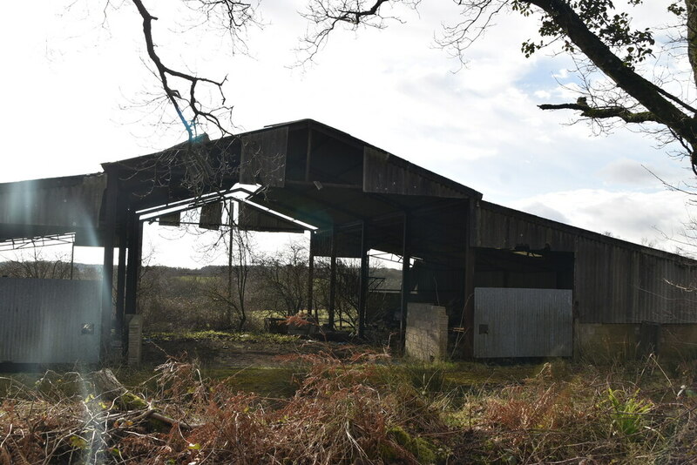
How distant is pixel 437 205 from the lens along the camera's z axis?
51.4ft

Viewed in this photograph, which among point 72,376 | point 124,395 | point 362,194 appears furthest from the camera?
point 362,194

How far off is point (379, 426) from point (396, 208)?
12662 mm

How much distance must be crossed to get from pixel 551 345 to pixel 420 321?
3425mm

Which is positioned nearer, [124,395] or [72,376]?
[124,395]

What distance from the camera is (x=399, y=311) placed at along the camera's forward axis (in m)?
22.8

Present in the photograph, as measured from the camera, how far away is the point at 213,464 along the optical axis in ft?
16.0

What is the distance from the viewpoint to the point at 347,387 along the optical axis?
20.5 ft

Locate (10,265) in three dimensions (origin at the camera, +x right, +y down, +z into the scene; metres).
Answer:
(-14.35, 1.39, 24.59)

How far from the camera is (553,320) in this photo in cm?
1501

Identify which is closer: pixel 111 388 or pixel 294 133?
pixel 111 388

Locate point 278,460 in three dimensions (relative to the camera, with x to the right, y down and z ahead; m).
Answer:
(-0.62, 2.00, 5.08)

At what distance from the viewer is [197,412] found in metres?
5.71

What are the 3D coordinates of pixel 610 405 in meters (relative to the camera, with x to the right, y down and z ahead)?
(2.89, 1.91, 6.39)

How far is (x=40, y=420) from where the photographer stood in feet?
16.9

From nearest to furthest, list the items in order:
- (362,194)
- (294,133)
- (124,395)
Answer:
1. (124,395)
2. (294,133)
3. (362,194)

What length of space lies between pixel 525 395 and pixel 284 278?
18.3 meters

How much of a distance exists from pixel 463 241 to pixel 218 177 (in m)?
9.56

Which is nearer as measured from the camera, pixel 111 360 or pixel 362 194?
pixel 111 360

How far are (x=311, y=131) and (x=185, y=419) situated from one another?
29.9 ft

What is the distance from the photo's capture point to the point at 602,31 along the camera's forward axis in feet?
33.4

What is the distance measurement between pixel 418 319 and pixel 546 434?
9285 mm

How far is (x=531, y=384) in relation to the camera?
7656 mm
